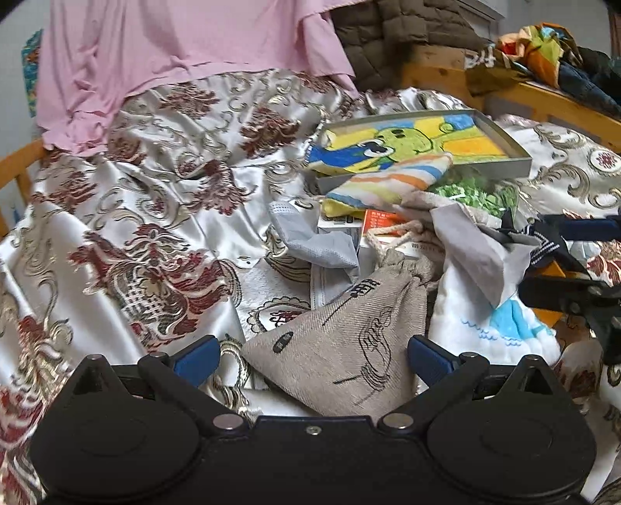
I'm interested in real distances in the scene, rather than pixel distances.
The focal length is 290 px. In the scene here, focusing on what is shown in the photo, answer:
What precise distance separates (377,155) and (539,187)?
0.31 metres

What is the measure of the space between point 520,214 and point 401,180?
0.21m

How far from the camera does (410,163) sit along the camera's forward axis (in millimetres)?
323

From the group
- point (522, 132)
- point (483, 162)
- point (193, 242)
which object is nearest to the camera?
point (193, 242)

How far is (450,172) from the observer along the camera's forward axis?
332mm

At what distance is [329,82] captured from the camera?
0.77m

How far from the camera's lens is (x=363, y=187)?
0.30 m

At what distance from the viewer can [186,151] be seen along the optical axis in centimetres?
50.6

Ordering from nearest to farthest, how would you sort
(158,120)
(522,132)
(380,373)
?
1. (380,373)
2. (522,132)
3. (158,120)

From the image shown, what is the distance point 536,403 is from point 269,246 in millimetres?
289

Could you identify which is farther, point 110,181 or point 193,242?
point 110,181

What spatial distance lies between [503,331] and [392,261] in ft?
0.33

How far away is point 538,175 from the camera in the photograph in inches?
15.55

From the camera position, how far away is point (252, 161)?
0.56 meters

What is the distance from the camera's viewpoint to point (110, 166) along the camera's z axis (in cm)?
41.0

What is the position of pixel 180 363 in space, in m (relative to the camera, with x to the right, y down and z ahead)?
(-0.052, 0.037, 0.101)

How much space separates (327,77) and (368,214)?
2.429ft

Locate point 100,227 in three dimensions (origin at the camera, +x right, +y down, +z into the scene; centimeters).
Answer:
(-25.2, -4.7, 27.2)

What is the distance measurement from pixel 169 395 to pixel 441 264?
0.20m

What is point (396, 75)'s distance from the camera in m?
0.78

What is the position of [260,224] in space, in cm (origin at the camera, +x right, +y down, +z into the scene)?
(-6.8, -5.5, 36.0)

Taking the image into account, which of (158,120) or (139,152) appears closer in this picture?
(139,152)

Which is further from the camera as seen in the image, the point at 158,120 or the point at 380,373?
the point at 158,120
